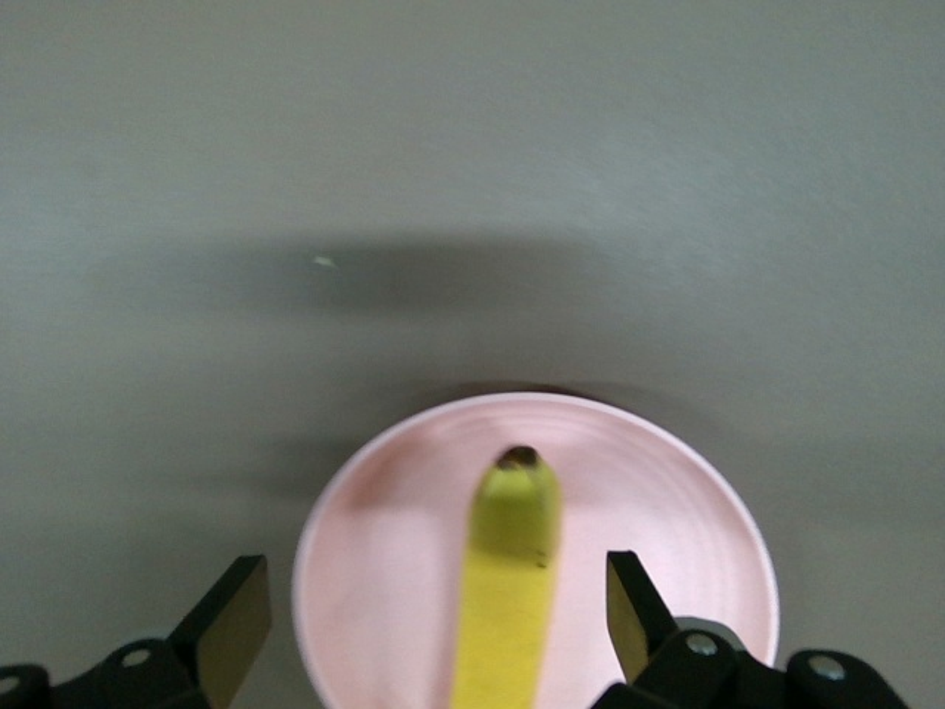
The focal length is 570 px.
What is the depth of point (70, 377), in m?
0.27
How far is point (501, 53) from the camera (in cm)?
22.5
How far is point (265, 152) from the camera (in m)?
0.24
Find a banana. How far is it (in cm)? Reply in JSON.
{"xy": [507, 594], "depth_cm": 24.5}
